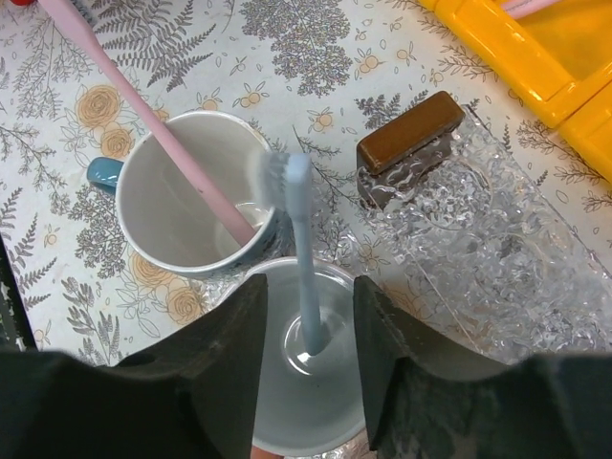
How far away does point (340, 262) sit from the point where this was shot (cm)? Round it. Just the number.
29

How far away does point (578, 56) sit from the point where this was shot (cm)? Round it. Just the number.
30

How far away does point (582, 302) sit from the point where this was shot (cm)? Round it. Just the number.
20

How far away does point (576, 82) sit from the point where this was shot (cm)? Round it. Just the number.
25

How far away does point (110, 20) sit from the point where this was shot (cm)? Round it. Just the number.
37

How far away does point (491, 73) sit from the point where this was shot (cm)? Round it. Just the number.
31

